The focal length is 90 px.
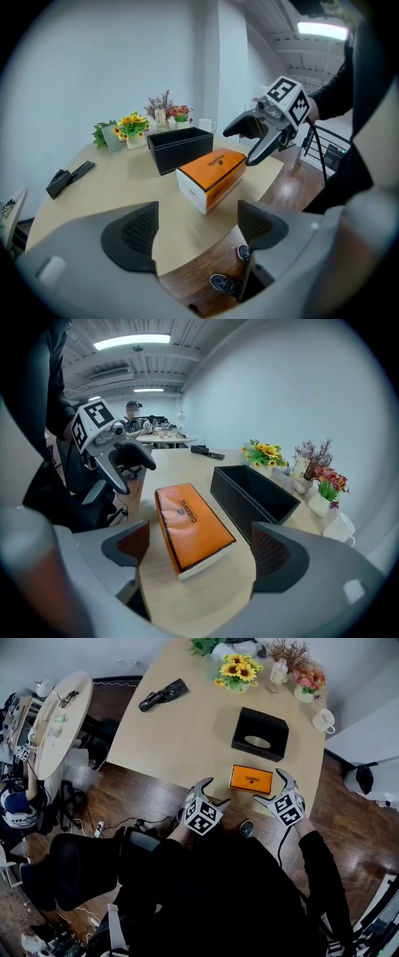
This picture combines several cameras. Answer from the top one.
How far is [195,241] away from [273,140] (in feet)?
0.739

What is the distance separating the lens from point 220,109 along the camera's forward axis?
0.956 metres

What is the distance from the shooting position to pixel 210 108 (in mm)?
1007

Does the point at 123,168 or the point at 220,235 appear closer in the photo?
the point at 220,235

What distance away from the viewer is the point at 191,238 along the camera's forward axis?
0.435 feet

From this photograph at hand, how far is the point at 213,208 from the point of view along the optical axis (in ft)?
0.609

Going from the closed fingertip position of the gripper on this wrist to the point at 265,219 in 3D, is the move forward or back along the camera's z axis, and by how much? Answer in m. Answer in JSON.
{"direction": "back", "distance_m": 0.060}

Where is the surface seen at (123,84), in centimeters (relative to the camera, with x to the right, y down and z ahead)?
(-66.2, -65.3, 57.1)

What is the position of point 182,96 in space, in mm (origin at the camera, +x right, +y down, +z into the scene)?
(-175, -668, 917)

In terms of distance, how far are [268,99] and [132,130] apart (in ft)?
1.708

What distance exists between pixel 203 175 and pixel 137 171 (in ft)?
0.824

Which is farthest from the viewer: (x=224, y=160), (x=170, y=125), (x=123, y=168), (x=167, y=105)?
(x=170, y=125)

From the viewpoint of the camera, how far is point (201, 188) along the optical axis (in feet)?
0.487

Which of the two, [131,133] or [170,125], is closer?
[131,133]

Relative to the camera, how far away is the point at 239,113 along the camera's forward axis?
113.2cm

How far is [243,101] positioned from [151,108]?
112.1 cm

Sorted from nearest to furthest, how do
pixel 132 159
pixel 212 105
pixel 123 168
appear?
pixel 123 168, pixel 132 159, pixel 212 105

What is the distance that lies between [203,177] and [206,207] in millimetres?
58

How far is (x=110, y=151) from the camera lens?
1.345ft

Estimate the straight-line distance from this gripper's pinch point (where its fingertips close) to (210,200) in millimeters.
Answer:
55

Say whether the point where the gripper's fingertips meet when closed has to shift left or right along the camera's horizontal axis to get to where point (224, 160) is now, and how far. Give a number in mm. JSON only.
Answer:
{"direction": "right", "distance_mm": 50}

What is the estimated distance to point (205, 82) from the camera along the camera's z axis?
932 mm

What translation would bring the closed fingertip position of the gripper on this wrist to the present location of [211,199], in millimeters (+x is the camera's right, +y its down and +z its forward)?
(16, 22, 50)

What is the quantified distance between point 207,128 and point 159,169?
17.88 inches

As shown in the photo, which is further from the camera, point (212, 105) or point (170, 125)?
point (212, 105)

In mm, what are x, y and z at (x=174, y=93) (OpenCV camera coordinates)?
(-252, -678, 854)

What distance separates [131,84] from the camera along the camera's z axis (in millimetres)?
613
